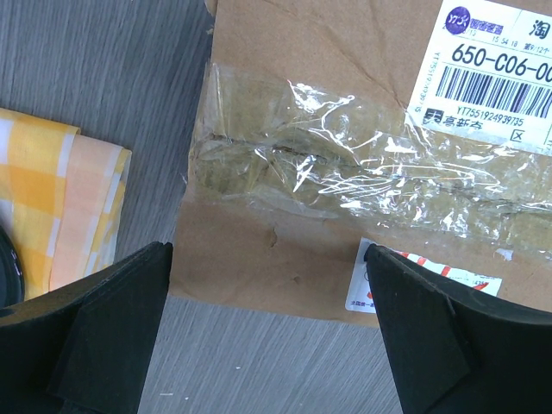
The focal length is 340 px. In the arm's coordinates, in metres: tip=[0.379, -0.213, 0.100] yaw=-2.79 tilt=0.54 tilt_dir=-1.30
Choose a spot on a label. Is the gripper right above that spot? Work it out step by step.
Label: pixel (484, 86)
Spot straight below the gripper: (269, 250)
Gap right in the picture ~ 0.079 m
Gap up in the picture ~ 0.068 m
Picture right, in the arm's axes = (cos(yaw), sin(yaw)) = (cos(-2.79), sin(-2.79)) = (-0.939, -0.344)
Picture up, in the arm's axes = (-sin(yaw), cos(yaw)) = (0.344, -0.939)
Move = gap right * picture right + gap up * picture up = 0.079 * (-0.939, -0.344) + 0.068 * (0.344, -0.939) = (-0.051, -0.091) m
New position = tip + move = (0.379, -0.213) + (-0.051, -0.091) = (0.328, -0.304) m
Length of the move = sqrt((-0.051)**2 + (-0.091)**2) = 0.104 m
Lined up (within 0.02 m)? 0.104 >= 0.02, so no
